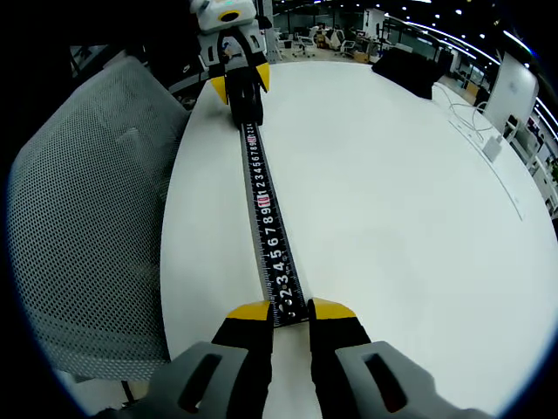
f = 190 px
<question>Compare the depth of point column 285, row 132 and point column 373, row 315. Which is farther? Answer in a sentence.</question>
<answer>Point column 285, row 132 is the more distant one.</answer>
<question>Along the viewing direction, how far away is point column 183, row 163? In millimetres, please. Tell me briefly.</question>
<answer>218 millimetres.</answer>
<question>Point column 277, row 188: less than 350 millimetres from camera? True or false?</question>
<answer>True.</answer>
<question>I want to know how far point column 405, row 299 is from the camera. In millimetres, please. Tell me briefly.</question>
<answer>119 millimetres, roughly.</answer>
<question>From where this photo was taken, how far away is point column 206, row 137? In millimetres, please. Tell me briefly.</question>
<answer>About 247 millimetres.</answer>
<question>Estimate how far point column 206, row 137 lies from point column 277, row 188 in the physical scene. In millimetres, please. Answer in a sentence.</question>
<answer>It's about 159 millimetres.</answer>
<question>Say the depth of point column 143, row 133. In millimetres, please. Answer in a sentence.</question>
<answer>The camera is 199 millimetres from point column 143, row 133.</answer>
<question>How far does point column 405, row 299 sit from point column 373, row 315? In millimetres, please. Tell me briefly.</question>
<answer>~33 millimetres</answer>
